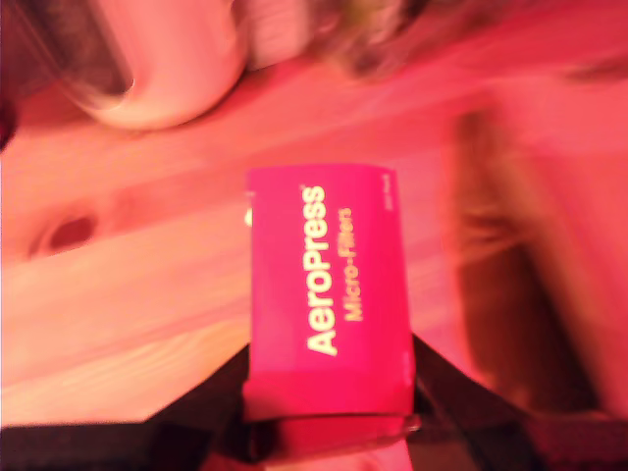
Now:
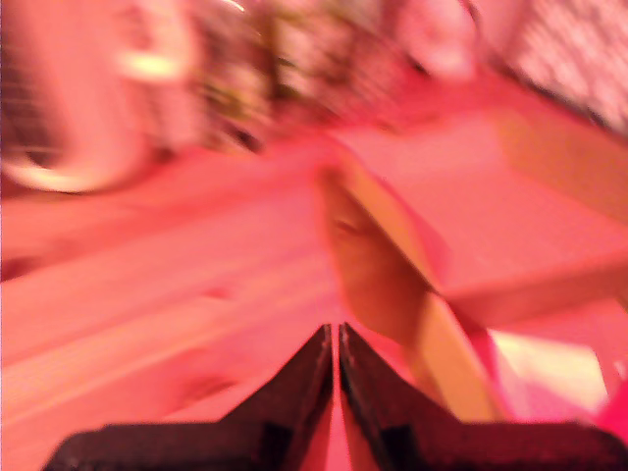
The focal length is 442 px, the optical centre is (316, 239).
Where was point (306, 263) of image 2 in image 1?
[431, 278]
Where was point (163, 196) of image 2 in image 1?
[255, 140]
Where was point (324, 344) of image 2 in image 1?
on the gripper
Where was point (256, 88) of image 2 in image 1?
out of view
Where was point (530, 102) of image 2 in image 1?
out of view
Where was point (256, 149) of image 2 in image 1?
[378, 75]
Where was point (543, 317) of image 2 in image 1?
out of view
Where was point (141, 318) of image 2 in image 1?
[219, 327]
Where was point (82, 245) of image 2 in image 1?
[158, 205]
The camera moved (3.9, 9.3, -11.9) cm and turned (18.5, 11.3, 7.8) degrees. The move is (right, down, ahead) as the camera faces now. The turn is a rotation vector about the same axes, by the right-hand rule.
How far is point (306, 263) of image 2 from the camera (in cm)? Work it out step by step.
Same point in image 1: (431, 278)
Lens distortion: small
With the camera's turn undone = (431, 278) rotated by (-18.5, -11.3, -7.8) degrees = (361, 416)
Shift in y = 416 − 263 = 153 px
Pixels from centre = 416 − 239 = 177 px
Depth = (focal length × move down − pixels from centre × move ahead) / shift = (442 × 9.3 − 177 × (-11.9)) / 153 = (4110.6 − (-2106.3)) / 153 = 6216.9 / 153 = 40.6 cm
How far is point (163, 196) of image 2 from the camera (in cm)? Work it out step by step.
Same point in image 1: (255, 140)
Lens distortion: small
With the camera's turn undone = (255, 140) rotated by (-18.5, -11.3, -7.8) degrees = (160, 299)
Shift in y = 299 − 196 = 103 px
Pixels from centre = 299 − 239 = 60 px
Depth = (focal length × move down − pixels from centre × move ahead) / shift = (442 × 9.3 − 60 × (-11.9)) / 103 = (4110.6 − (-714)) / 103 = 4824.6 / 103 = 46.8 cm
